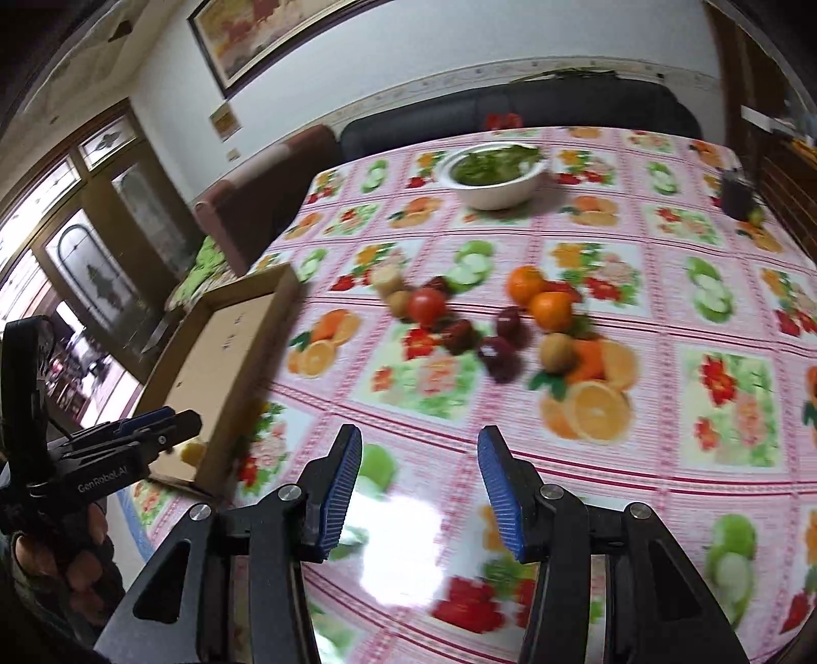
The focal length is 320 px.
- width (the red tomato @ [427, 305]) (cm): 3.1
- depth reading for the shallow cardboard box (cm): 33.7
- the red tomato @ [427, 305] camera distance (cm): 25.4
